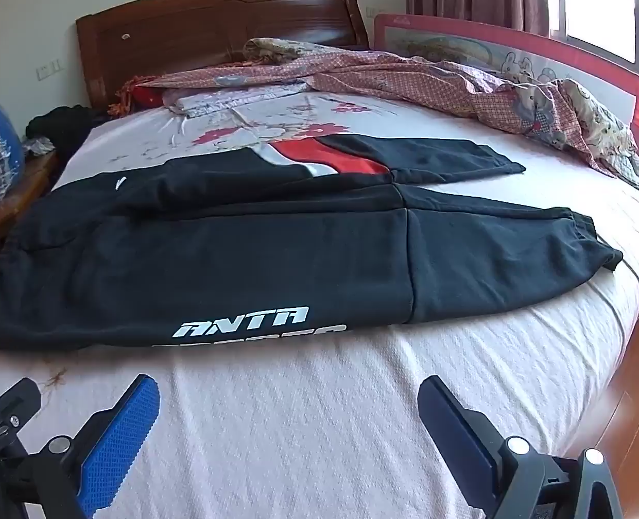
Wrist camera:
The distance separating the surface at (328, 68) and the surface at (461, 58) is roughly 903 mm.
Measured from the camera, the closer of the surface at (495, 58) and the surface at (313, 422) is the surface at (313, 422).
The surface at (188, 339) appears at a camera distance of 209 mm.
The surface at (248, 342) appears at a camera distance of 229 mm.
